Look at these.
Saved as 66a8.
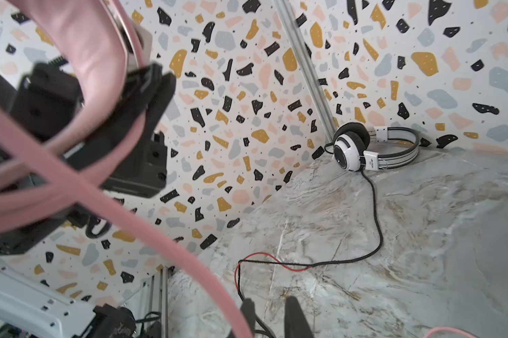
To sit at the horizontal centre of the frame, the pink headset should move right.
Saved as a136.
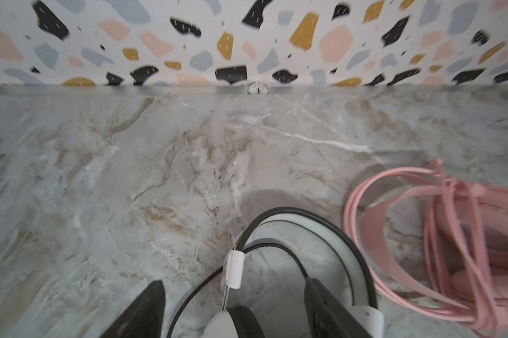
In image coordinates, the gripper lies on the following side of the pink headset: left.
